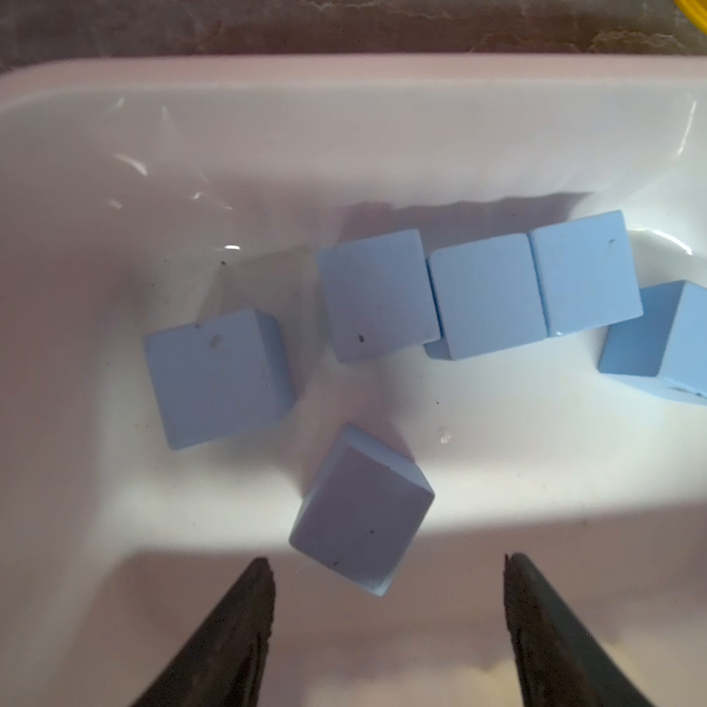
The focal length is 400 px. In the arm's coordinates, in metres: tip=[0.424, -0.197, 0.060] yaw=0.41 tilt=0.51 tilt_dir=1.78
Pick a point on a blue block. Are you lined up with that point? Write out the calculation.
Blue block: pixel (360, 508)
Where the gripper would land: (383, 548)
Gap right in the image: about -0.006 m
Gap up in the image: about 0.010 m
Image right, in the arm's axes = (cos(yaw), sin(yaw)) = (cos(0.41), sin(0.41)) = (0.917, 0.399)
Image up, in the arm's axes = (-sin(yaw), cos(yaw)) = (-0.399, 0.917)
Move = gap right * image right + gap up * image up = -0.006 * (0.917, 0.399) + 0.010 * (-0.399, 0.917) = (-0.009, 0.007) m
New position = tip + move = (0.424, -0.197) + (-0.009, 0.007) = (0.415, -0.190) m
Length of the move = sqrt((-0.009)^2 + 0.007^2) = 0.011 m
Lined up (within 0.02 m)? 0.011 < 0.02, so yes
